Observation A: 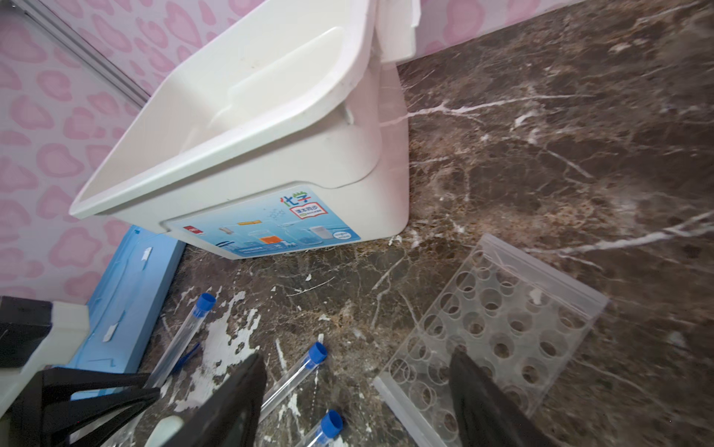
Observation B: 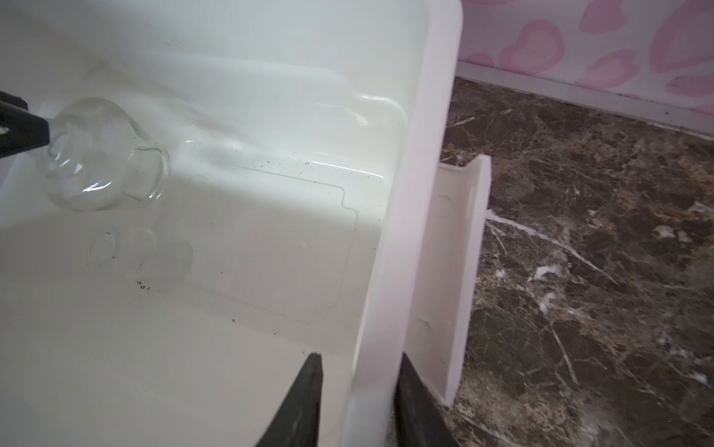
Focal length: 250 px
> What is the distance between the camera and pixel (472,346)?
roughly 9.0 inches
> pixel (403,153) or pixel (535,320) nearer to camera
pixel (403,153)
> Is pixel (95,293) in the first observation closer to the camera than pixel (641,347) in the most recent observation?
no
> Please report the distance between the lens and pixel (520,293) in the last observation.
roughly 9.1 inches
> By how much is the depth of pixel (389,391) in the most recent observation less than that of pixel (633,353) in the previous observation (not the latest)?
3.0 inches
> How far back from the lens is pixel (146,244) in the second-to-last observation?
roughly 20.8 inches
